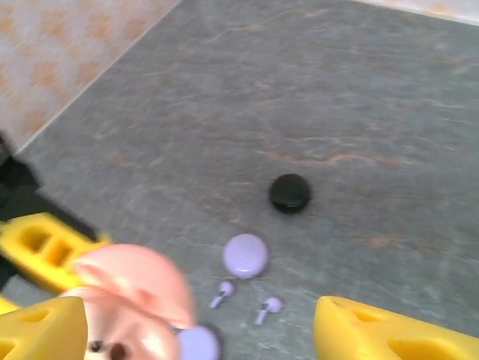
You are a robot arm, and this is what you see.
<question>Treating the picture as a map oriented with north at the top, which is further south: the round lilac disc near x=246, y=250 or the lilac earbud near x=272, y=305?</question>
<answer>The lilac earbud.</answer>
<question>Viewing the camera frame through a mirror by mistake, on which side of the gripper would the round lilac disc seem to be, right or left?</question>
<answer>Left.</answer>
